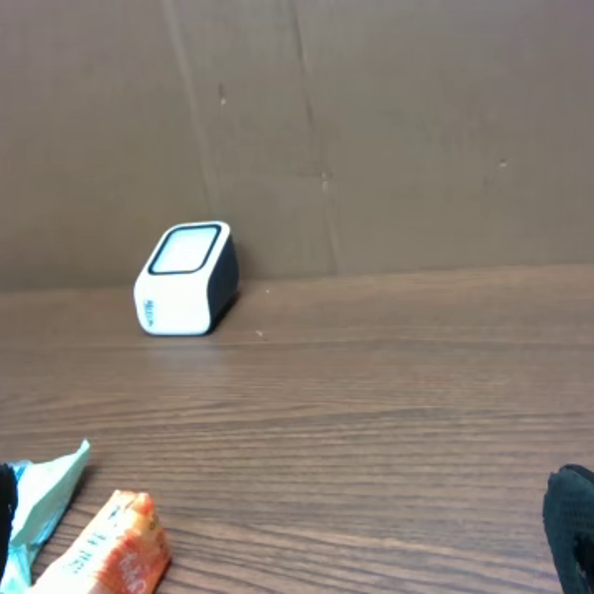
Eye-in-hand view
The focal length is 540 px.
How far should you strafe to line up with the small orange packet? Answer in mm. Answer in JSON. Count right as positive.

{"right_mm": -89}

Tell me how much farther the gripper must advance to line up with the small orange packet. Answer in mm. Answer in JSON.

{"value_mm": 115}

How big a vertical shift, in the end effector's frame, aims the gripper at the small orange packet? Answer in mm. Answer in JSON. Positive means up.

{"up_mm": -161}

